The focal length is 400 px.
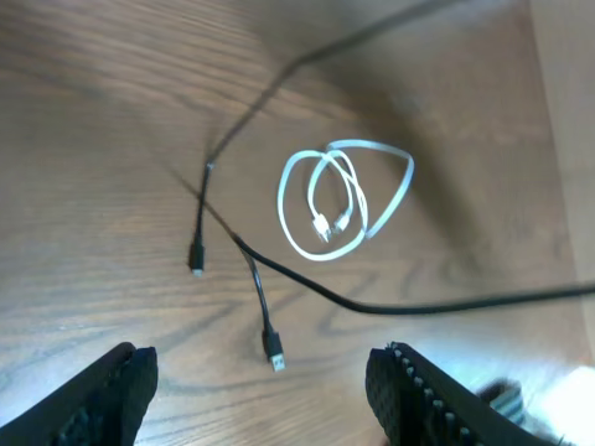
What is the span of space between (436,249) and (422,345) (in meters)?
0.133

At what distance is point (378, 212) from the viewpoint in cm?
50.8

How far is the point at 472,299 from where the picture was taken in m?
0.620

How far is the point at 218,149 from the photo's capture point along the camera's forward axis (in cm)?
37.4

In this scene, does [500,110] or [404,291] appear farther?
[500,110]

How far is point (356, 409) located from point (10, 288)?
1.177 ft

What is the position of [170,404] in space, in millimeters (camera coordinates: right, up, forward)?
(-103, -147, 317)

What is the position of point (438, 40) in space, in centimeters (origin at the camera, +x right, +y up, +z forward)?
(21.9, 28.7, 64.9)

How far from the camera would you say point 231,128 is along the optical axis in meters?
0.385

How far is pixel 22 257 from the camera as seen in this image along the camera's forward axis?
263 mm

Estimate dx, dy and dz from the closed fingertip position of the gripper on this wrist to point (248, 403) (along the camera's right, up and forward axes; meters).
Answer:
(-0.036, -0.130, 0.268)

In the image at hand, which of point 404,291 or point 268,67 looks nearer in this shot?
point 268,67

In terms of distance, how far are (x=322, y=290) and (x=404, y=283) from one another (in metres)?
0.140

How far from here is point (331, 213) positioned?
45.6 cm

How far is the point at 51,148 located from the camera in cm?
28.2

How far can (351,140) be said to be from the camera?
1.612 feet

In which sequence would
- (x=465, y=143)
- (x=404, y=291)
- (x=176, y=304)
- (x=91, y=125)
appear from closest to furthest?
(x=91, y=125) → (x=176, y=304) → (x=404, y=291) → (x=465, y=143)

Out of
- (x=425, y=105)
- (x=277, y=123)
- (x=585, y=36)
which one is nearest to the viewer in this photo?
(x=277, y=123)

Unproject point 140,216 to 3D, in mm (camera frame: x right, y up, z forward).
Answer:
(-128, 6, 319)

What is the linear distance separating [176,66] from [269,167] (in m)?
0.129

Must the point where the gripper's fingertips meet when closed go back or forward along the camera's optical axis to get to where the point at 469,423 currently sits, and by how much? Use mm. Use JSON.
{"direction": "back", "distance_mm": 33}

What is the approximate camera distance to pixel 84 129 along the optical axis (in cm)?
29.9

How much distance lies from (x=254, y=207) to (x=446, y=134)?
0.378m

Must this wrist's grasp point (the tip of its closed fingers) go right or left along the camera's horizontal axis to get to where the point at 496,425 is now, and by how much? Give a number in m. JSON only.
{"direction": "right", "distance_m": 0.038}

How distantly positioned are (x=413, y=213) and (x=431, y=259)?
70 millimetres

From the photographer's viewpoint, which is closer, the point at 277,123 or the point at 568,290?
the point at 277,123

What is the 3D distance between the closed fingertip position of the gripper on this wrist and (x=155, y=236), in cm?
25.6
